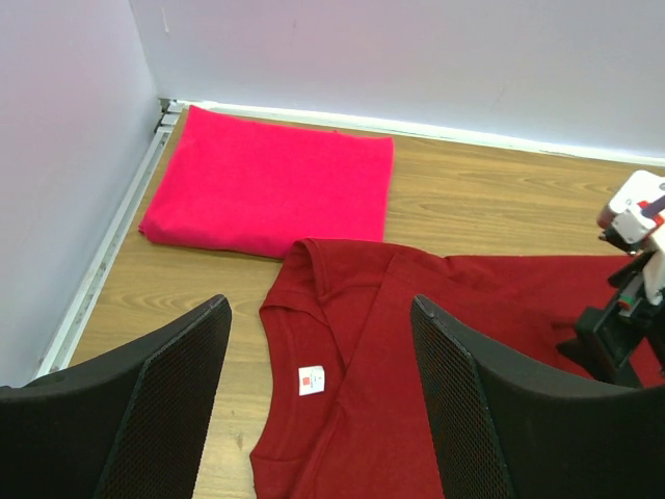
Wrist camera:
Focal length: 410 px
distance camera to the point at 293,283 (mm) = 439
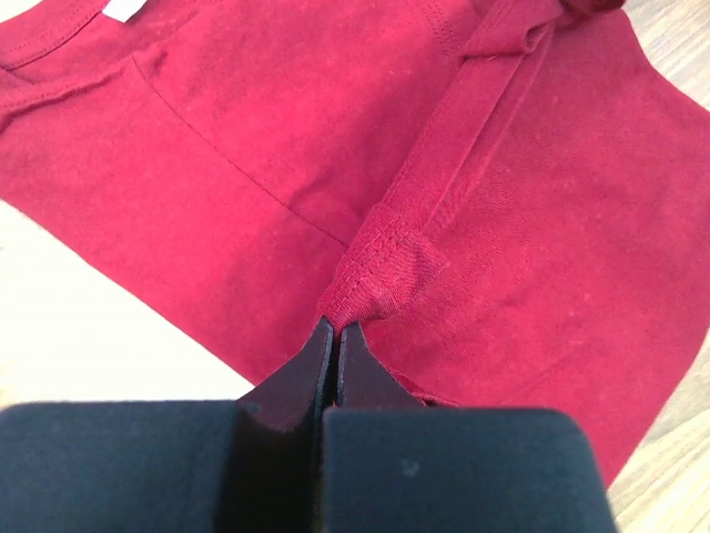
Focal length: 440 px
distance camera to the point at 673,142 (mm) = 242
